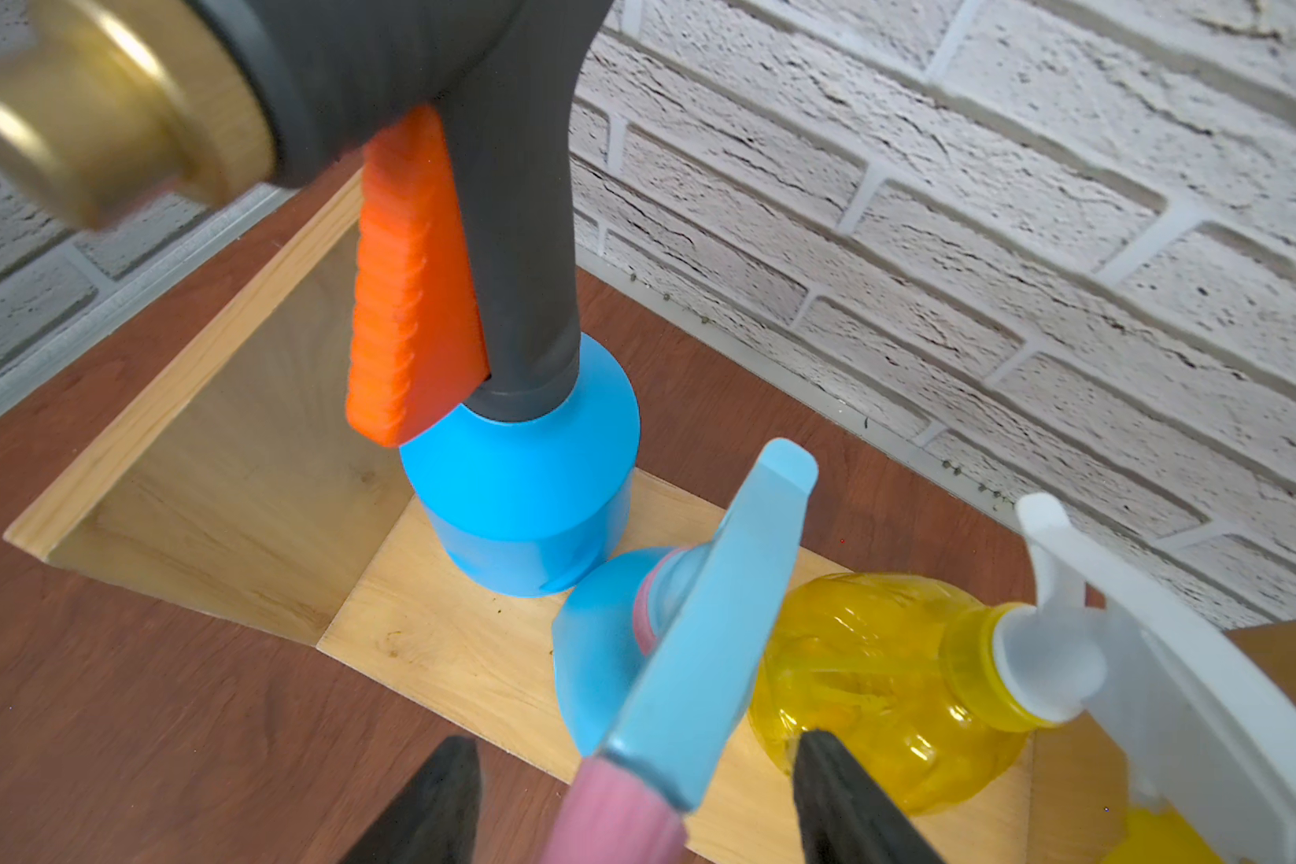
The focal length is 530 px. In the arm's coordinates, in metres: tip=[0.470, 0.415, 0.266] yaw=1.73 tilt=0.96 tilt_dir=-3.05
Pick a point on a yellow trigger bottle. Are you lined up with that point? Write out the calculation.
Yellow trigger bottle: pixel (875, 666)
Spot straight below the gripper: (644, 766)
Offset right in the picture ≈ 0.083 m
Offset up in the picture ≈ 0.028 m
Picture right, in the arm's axes = (cos(yaw), sin(yaw)) = (cos(1.73), sin(1.73)) = (-0.159, 0.987)
Picture up, in the arm's axes = (-sin(yaw), cos(yaw)) = (-0.987, -0.159)
Move = offset right × picture right + offset up × picture up = 0.083 × (-0.159, 0.987) + 0.028 × (-0.987, -0.159) = (-0.041, 0.077) m
Target = tip + move = (0.470, 0.415) + (-0.041, 0.077) = (0.429, 0.492) m
Distance to move = √((-0.041)² + 0.077²) = 0.087 m
Lined up (within 0.02 m)? 0.087 ≥ 0.02, so no
